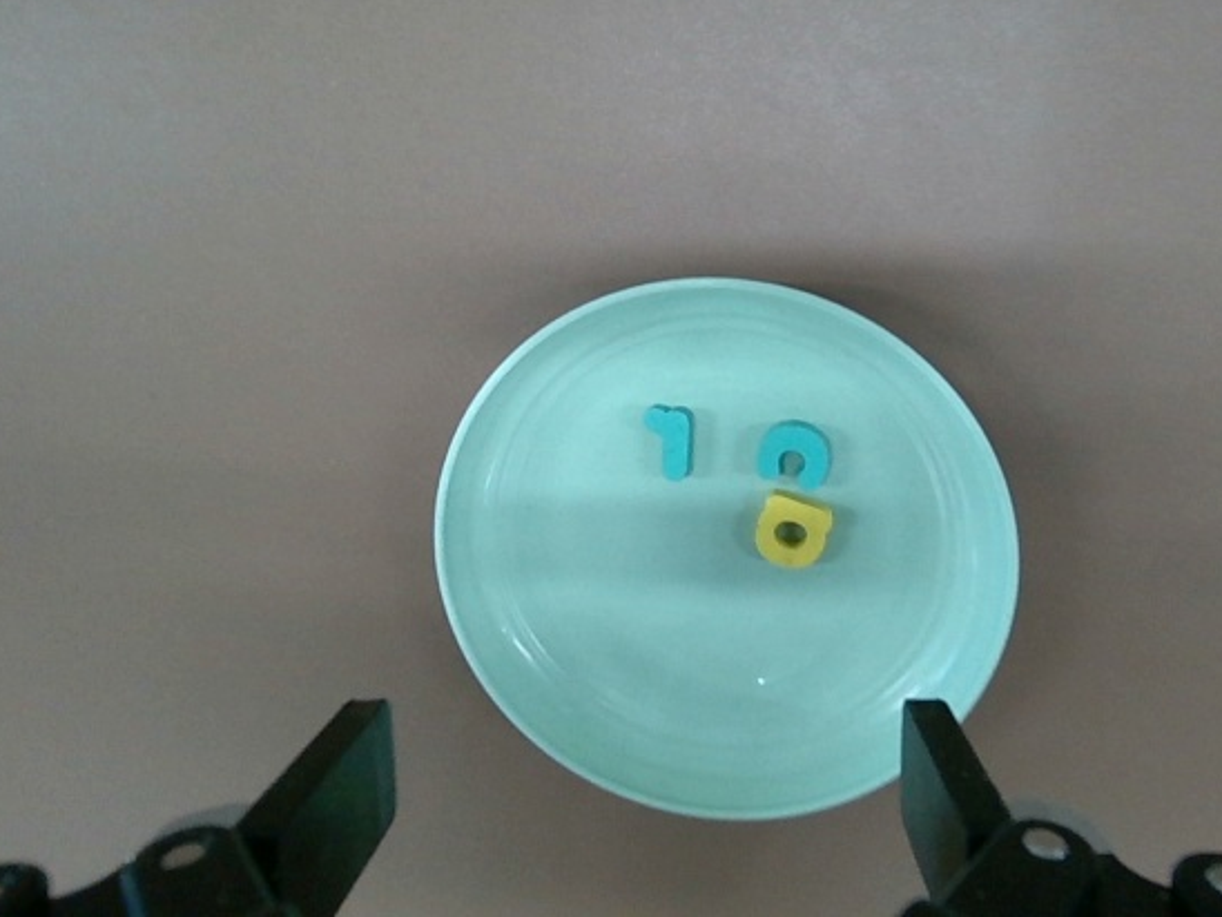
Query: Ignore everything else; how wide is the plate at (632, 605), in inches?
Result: ~7.7 inches
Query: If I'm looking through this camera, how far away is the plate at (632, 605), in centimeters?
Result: ~31.7 centimeters
